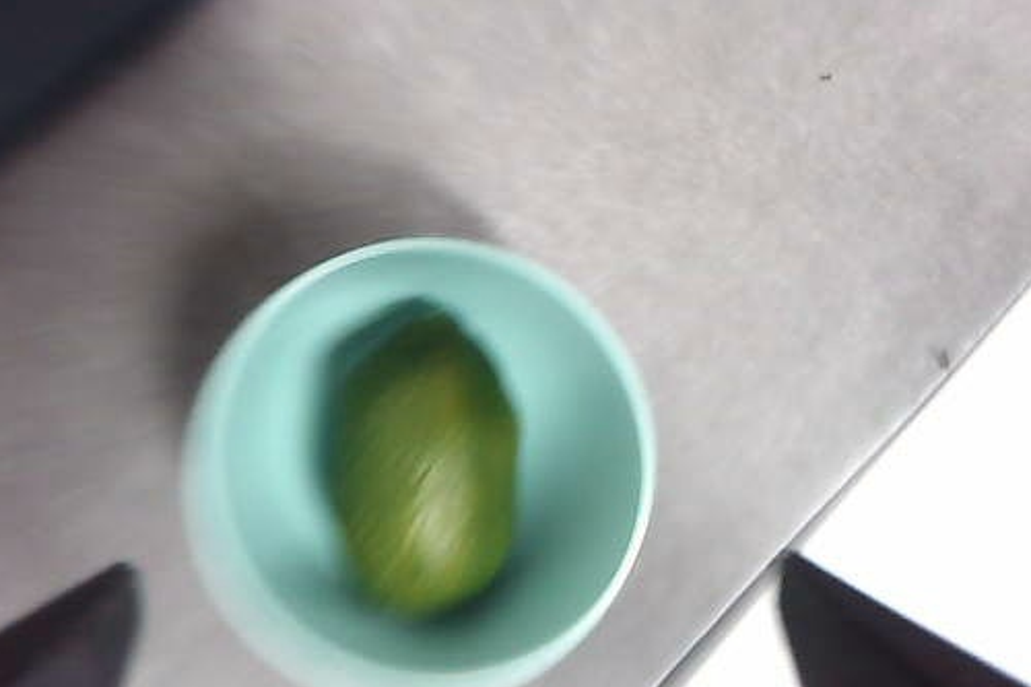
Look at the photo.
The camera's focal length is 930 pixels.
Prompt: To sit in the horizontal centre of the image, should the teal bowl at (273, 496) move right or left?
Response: right

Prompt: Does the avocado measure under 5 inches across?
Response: Yes.

